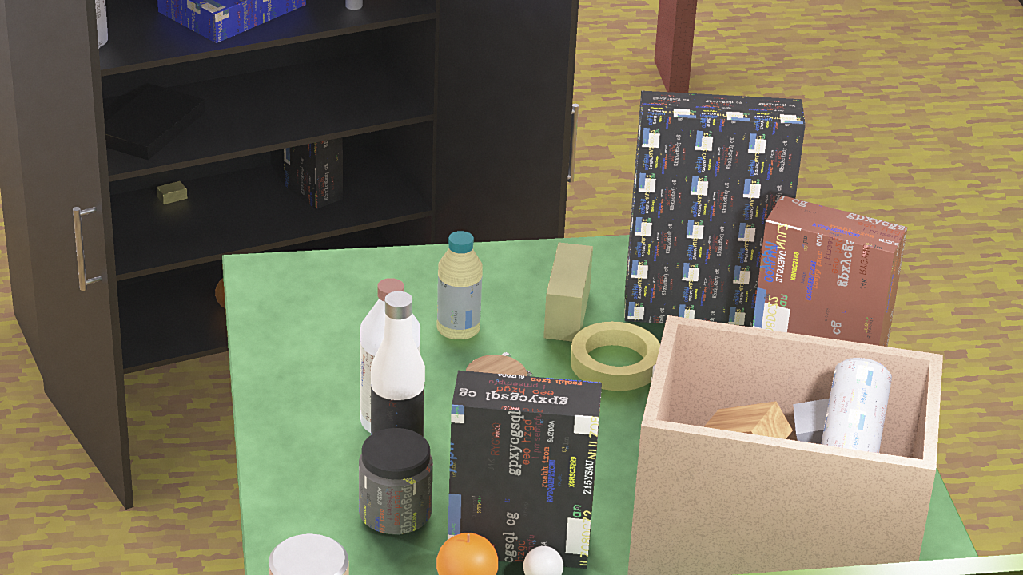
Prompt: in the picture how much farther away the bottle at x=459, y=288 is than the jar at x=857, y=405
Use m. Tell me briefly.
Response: I'd say 0.40 m.

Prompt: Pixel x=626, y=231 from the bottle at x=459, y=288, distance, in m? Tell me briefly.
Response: Close to 1.78 m.

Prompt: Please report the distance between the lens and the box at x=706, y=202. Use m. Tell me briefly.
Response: It's 2.71 m away.

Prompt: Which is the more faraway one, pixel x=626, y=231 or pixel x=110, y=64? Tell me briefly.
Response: I'd go with pixel x=626, y=231.

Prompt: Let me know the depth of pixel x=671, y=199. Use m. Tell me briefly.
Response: Approximately 2.71 m.

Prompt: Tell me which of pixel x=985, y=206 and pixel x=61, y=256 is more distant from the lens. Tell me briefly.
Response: My answer is pixel x=985, y=206.

